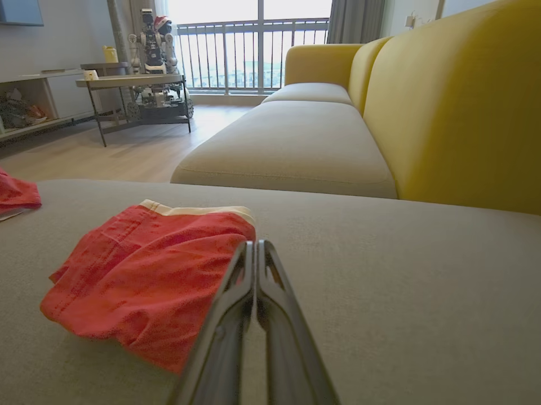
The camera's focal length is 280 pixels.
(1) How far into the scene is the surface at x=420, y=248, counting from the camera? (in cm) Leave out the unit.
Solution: 32.8
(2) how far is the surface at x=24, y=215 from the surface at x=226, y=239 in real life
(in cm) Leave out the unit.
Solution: 36.5
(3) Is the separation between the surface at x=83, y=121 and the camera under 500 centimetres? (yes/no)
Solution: Yes
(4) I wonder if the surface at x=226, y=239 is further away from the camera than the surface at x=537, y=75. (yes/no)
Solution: No
